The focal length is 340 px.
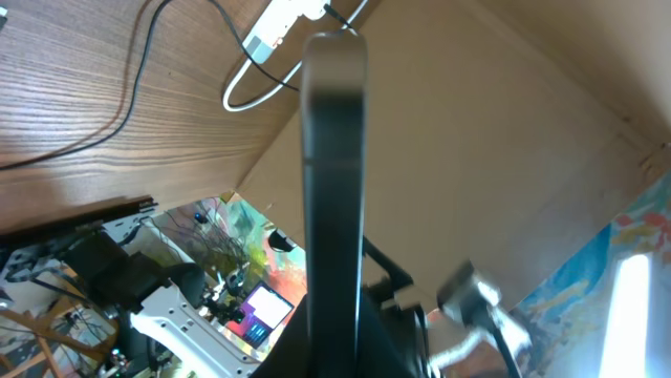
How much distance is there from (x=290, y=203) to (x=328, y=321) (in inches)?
36.52

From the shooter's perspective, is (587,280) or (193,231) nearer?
(587,280)

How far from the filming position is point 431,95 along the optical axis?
0.842m

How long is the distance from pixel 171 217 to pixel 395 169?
7.144 feet

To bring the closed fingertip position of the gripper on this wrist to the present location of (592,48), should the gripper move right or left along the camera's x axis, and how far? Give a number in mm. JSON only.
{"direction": "right", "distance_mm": 499}

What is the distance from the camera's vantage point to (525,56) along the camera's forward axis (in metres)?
0.790

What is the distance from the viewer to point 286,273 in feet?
8.373

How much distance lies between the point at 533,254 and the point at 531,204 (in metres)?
0.130

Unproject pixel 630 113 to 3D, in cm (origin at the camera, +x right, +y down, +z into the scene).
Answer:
(66.9, -17.3, 76.3)

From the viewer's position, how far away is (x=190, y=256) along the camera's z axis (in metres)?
2.452

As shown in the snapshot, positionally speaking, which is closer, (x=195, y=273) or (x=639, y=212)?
(x=195, y=273)

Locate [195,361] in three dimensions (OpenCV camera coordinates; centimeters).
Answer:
(-17.7, 21.5, 42.4)

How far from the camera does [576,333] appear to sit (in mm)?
2032

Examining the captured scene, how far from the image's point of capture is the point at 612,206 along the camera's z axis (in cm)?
79.9

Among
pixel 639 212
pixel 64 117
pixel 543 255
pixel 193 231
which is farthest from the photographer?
pixel 193 231

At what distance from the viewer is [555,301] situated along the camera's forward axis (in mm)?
2183

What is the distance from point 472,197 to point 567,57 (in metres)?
0.372

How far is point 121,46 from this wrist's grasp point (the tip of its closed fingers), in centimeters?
37.3

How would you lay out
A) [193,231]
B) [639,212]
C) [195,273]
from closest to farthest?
[195,273] < [639,212] < [193,231]

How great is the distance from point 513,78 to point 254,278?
2260 mm

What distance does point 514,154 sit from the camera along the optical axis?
827 mm

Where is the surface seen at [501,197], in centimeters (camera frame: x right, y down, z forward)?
(41.5, 1.9, 84.9)

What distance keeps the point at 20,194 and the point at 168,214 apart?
231.9cm

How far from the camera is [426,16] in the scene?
81.8 cm

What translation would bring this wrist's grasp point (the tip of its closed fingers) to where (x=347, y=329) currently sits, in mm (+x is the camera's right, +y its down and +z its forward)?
(3, -9, -35)

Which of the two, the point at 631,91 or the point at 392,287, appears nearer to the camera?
the point at 392,287

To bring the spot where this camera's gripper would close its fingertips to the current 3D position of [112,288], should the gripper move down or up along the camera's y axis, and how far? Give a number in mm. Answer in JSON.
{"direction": "down", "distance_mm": 96}
